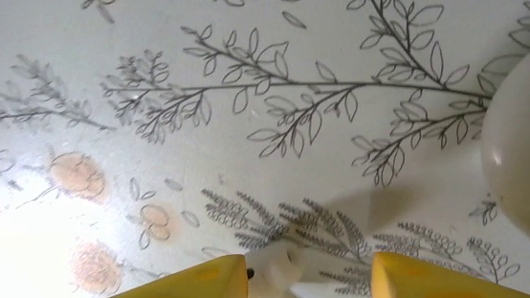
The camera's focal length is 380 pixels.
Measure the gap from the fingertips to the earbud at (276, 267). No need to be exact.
approx 1 cm

